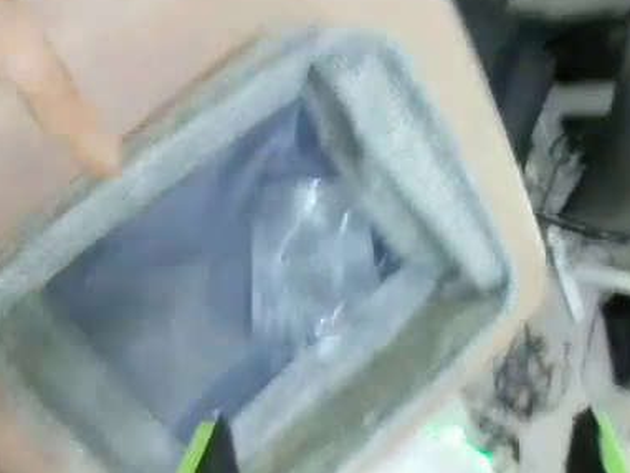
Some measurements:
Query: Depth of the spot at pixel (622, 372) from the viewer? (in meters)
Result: It's 2.134 meters away.
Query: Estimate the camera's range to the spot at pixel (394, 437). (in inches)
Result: 18.8 inches from the camera.
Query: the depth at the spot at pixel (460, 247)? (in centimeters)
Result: It's about 38.9 centimeters away.
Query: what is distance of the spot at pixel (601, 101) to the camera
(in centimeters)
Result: I'd say 139.0 centimeters.
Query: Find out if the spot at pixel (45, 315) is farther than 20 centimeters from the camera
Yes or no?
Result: Yes.
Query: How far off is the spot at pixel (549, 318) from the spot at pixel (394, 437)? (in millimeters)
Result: That's roughly 1535 millimeters.
